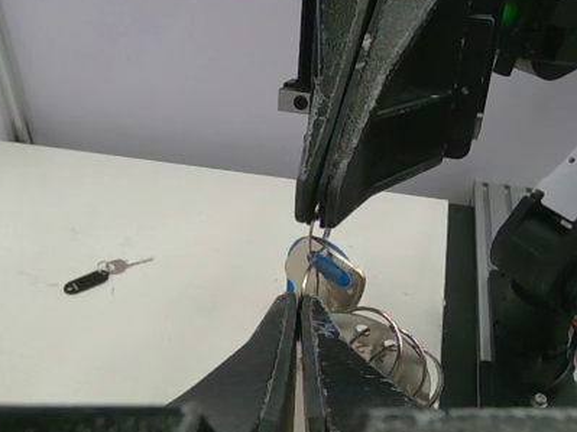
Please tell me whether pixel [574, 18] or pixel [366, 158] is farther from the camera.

pixel [574, 18]

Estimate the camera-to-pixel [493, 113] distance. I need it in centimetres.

74.4

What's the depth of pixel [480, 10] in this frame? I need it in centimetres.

18.7

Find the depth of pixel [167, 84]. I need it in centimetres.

84.2

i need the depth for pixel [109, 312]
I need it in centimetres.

57.8

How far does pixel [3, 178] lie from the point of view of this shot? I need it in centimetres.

80.4

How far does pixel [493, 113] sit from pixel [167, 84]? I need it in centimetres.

46.1

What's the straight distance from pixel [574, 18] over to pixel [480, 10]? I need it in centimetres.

11.8

